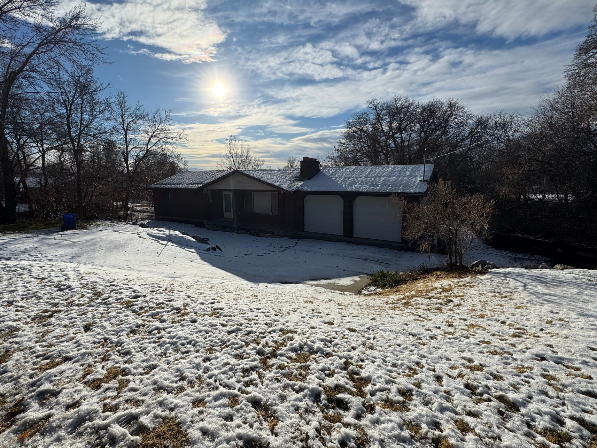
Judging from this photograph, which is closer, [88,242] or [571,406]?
[571,406]

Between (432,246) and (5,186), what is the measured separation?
22536 mm

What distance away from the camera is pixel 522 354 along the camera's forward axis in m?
4.12

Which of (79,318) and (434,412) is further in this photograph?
(79,318)

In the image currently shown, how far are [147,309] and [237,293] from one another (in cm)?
217

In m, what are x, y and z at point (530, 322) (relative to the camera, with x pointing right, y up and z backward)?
(4.03, -1.72, -5.19)

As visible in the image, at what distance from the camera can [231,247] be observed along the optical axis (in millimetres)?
14245

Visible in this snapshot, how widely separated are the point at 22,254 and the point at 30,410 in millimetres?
7591

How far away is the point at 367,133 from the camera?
112ft

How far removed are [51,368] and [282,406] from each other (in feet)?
9.80

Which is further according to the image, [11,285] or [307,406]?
[11,285]

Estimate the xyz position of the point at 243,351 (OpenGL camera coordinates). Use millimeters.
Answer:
(-815, -1841, -4039)

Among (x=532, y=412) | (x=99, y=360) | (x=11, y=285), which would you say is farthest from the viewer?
(x=11, y=285)

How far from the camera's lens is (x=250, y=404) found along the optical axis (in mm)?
3021

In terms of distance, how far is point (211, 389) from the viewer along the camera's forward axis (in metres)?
3.23

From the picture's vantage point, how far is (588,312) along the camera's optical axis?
545 cm

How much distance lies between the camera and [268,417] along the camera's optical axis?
2.88m

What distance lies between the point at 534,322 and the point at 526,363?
5.74ft

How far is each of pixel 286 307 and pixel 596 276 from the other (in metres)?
7.78

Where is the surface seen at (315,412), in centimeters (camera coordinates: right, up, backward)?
(17, -196, -297)

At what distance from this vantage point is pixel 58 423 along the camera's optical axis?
103 inches

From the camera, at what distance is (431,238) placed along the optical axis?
37.0 feet

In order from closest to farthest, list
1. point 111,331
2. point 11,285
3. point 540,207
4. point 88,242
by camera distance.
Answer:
1. point 111,331
2. point 11,285
3. point 88,242
4. point 540,207
